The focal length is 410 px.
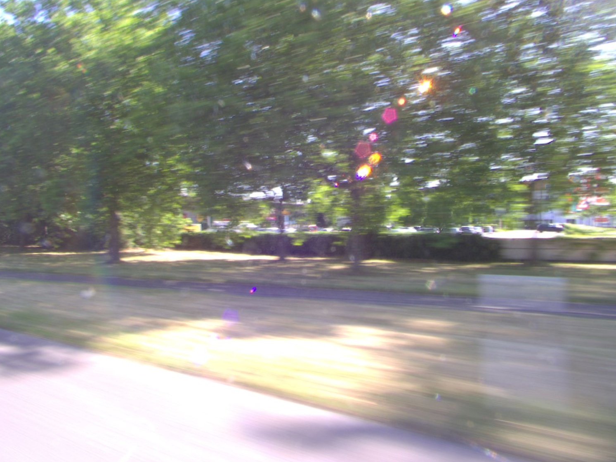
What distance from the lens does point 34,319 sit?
6.93m

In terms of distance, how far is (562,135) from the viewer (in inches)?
654

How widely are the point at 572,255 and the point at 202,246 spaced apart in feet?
105

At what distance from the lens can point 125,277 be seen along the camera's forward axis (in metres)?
15.0

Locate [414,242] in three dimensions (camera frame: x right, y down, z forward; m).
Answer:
(6.41, 0.69, 24.85)

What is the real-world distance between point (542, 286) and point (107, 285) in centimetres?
1267

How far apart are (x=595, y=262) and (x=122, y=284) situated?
21.7m

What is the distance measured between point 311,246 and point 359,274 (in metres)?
14.6

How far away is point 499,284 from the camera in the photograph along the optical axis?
12703 millimetres

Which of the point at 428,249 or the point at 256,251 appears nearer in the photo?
the point at 428,249

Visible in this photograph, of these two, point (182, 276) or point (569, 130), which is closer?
point (182, 276)

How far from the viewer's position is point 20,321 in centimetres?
678

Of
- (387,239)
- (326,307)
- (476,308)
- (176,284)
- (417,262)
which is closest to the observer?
(326,307)

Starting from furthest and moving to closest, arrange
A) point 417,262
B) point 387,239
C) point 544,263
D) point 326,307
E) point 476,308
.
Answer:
point 387,239
point 417,262
point 544,263
point 476,308
point 326,307

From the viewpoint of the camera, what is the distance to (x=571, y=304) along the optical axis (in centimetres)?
931

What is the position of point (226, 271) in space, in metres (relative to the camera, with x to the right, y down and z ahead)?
(-3.73, 1.78, 18.29)

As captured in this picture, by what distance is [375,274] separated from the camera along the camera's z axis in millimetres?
16216

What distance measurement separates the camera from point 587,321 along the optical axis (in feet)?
22.6

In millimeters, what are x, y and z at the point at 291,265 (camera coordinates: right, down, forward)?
(-935, 1855, 22644)

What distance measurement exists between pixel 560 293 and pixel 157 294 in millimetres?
10046

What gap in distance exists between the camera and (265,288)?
39.8ft

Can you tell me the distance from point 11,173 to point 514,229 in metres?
27.6

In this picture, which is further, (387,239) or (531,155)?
(387,239)
